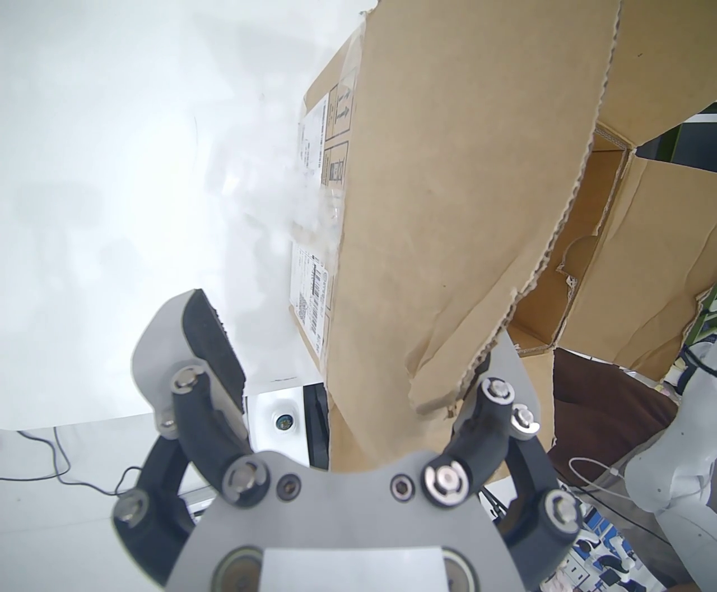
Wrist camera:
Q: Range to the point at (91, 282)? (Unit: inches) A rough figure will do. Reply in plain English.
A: Seen from the camera, the point at (91, 282) lies at a depth of 10 inches.
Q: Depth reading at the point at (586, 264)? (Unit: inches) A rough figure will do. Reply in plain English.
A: Along the camera's viewing axis, the point at (586, 264) is 11 inches out.
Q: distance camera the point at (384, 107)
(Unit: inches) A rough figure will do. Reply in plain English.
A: The camera sees the point at (384, 107) at a depth of 5 inches.
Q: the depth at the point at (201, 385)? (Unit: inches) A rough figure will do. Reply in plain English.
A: From the lens, the point at (201, 385) is about 3 inches away.
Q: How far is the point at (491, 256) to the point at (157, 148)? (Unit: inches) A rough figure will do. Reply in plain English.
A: The segment joining the point at (491, 256) and the point at (157, 148) has a length of 12 inches.
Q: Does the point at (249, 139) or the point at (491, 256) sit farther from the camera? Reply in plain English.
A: Given the point at (249, 139) and the point at (491, 256), the farther one from the lens is the point at (249, 139).
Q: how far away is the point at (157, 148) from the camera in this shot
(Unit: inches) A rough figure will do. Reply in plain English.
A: The distance between the camera and the point at (157, 148) comes out to 10 inches.
